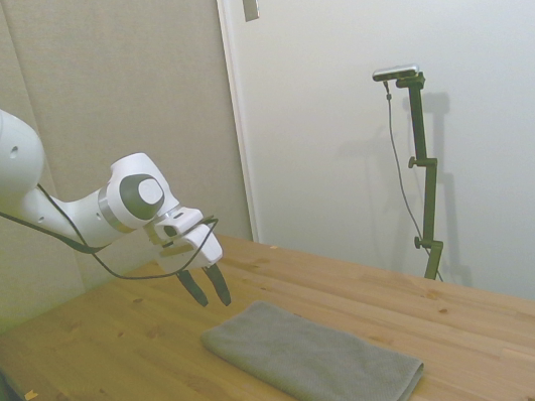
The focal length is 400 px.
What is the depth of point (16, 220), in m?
0.612
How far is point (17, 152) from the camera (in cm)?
49.6
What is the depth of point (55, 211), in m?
0.666
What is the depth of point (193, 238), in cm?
74.6
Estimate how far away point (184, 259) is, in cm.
80.9
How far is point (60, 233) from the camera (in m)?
0.679
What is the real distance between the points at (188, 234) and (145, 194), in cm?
11.0
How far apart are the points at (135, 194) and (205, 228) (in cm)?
15.0
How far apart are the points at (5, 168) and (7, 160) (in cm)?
1.0
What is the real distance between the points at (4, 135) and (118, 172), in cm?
25.2
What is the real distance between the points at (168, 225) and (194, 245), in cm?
6.4
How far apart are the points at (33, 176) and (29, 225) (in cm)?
14.9
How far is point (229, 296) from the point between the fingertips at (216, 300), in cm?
4.8
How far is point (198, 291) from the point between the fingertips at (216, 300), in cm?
4.9
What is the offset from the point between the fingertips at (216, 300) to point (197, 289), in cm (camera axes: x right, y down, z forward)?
-4.3, -1.8, 2.4
